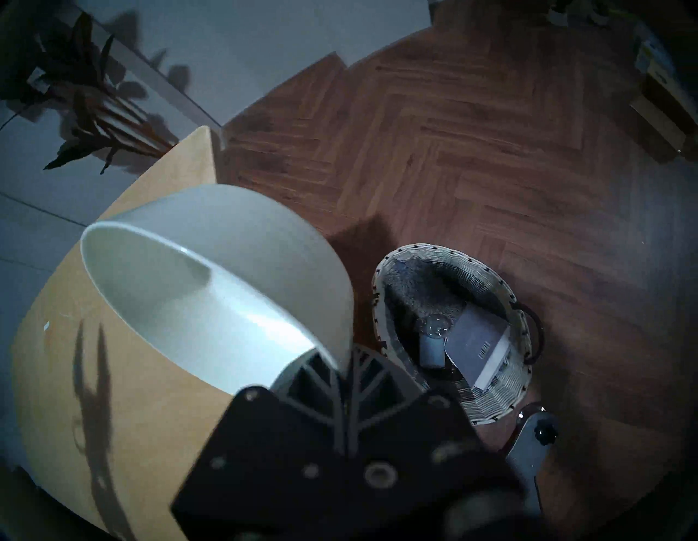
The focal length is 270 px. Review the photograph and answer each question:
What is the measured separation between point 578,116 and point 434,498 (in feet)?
4.368

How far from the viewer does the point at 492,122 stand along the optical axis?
932mm

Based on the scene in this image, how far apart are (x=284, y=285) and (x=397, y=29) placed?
1.604m

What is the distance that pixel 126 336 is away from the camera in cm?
28.2

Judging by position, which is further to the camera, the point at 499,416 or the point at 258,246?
the point at 499,416

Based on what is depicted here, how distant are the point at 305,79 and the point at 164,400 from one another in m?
1.588

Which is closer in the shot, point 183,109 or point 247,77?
point 183,109

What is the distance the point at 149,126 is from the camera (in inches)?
41.77

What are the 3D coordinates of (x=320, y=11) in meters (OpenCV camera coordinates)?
(-0.111, -1.149, 0.980)

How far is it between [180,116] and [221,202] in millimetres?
1515

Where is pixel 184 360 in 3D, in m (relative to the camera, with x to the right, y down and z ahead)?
(-0.100, 0.056, 0.156)

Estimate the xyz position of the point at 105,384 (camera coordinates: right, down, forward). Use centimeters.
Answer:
(-31.1, 14.6, 28.6)

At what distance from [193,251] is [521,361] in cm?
63.6

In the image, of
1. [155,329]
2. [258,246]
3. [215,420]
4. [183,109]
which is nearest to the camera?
[258,246]

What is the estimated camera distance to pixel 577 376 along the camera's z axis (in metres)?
0.691

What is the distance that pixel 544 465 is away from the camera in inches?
26.10

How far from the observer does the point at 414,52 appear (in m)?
1.124

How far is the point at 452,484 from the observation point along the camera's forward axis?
0.051 metres

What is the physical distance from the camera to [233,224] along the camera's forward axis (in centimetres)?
8.7

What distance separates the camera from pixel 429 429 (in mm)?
63

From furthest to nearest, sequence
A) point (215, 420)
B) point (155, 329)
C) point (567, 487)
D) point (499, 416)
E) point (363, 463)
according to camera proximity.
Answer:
1. point (567, 487)
2. point (499, 416)
3. point (215, 420)
4. point (155, 329)
5. point (363, 463)

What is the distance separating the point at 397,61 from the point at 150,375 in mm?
1495

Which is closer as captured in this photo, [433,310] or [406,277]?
[406,277]
